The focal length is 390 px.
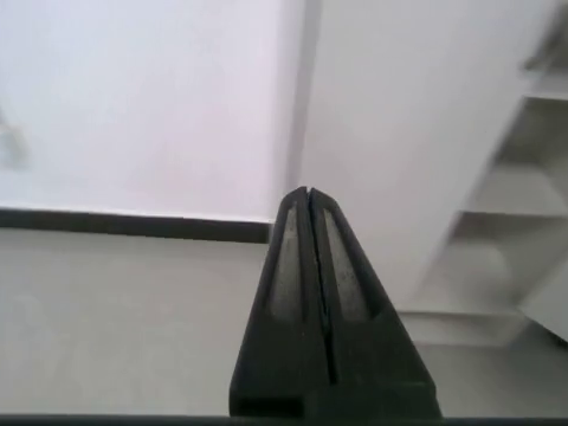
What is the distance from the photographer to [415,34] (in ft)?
1.153

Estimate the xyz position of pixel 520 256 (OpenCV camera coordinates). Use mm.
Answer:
(417, 77, 685)

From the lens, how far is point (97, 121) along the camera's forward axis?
674 millimetres

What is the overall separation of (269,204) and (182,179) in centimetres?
18.2

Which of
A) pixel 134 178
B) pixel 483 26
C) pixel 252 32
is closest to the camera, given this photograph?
pixel 483 26

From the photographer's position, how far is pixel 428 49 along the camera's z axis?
1.183ft

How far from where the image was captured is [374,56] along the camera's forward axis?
0.363 metres

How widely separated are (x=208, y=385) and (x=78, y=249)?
42.1 cm

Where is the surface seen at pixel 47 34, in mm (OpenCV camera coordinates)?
(-358, -270, 577)

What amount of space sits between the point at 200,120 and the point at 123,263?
14.69 inches

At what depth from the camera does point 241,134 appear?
0.697 metres

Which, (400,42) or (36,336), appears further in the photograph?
(36,336)

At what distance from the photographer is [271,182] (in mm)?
765

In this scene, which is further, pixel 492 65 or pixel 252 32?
pixel 252 32

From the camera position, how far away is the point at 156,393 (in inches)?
26.60

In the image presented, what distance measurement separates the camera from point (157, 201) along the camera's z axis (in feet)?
2.621

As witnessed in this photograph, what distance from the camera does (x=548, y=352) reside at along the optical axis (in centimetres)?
80.6

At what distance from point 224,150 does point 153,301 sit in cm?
34.2

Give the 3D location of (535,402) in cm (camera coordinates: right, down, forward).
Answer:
(47.9, 36.2, 73.3)

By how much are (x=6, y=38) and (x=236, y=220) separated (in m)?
0.500

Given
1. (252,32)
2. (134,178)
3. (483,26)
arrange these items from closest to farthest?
(483,26) → (252,32) → (134,178)

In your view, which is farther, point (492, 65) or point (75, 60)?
point (75, 60)

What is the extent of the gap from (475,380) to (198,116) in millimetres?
724
